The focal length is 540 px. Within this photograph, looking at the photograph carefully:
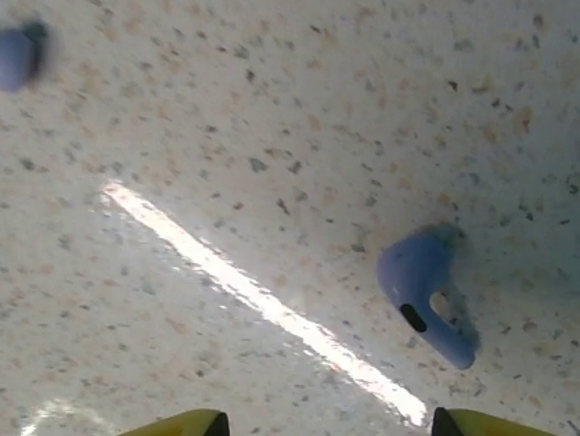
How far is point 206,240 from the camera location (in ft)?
0.47

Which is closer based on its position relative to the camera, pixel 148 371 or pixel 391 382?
pixel 391 382

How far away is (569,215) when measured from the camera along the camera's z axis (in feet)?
0.37

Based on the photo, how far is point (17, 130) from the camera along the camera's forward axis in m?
0.16

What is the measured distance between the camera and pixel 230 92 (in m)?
0.13

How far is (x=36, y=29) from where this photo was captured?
0.15 m

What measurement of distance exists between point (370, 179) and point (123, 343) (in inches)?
3.44

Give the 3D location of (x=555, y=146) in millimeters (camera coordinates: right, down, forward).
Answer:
(55, -15, 110)

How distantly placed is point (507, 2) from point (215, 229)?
0.09 m

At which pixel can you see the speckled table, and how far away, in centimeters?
[292, 62], 12.6 centimeters

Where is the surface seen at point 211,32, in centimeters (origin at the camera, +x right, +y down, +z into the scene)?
(-1.9, -4.4, 13.2)

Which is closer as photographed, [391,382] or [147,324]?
[391,382]

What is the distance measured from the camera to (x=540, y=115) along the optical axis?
11.0 cm

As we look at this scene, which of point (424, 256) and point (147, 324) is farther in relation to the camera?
point (147, 324)

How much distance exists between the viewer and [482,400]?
125 mm

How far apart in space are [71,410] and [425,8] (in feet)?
0.50

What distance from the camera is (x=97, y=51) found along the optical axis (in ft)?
0.47

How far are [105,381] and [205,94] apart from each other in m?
0.09
